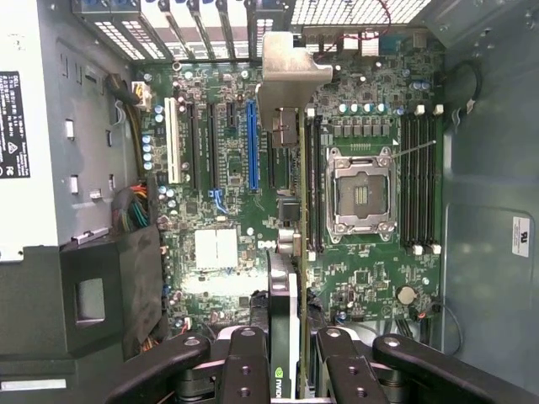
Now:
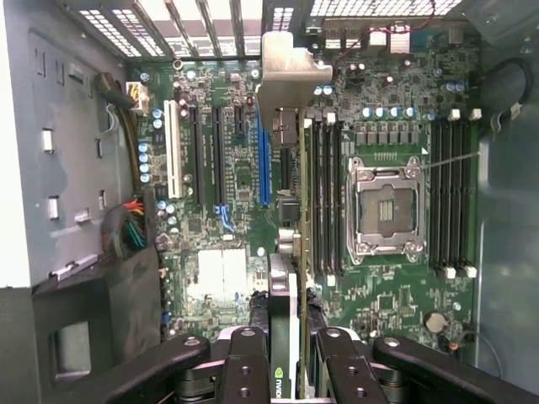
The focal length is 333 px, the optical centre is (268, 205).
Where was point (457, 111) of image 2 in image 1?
[422, 107]
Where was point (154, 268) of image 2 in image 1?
[156, 244]
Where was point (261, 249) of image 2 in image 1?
[250, 229]
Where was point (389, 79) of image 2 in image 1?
[362, 79]
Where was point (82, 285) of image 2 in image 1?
[98, 248]
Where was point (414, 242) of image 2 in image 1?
[386, 223]
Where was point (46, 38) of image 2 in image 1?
[69, 45]
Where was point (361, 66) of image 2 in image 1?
[338, 68]
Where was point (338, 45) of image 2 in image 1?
[317, 49]
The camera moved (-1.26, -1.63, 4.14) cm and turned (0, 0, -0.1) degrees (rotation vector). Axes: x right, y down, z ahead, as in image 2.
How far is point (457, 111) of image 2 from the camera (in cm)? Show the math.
In image 1: (422, 107)
Lens distortion: small
Corrected for the turn = (422, 107) rotated by (0, 0, 0.1) degrees = (422, 107)
Shift in x = 422 - 457 = -35 px
Pixels from centre = 422 - 268 = 154 px
Depth = (focal length × move right - pixels from centre × move ahead) / shift = (333 × (-1.26) - 154 × 4.14) / (-35) = (-419.58 - 637.56) / (-35) = -1057.14 / (-35) = 30.2 cm
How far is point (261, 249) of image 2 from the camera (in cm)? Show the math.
In image 1: (250, 229)
Lens distortion: small
Corrected for the turn = (250, 229) rotated by (0, 0, 0.1) degrees = (250, 229)
Shift in y = 229 - 249 = -20 px
Pixels from centre = 229 - 205 = 24 px
Depth = (focal length × move down - pixels from centre × move ahead) / shift = (333 × (-1.63) - 24 × 4.14) / (-20) = (-542.79 - 99.36) / (-20) = -642.15 / (-20) = 32.1 cm
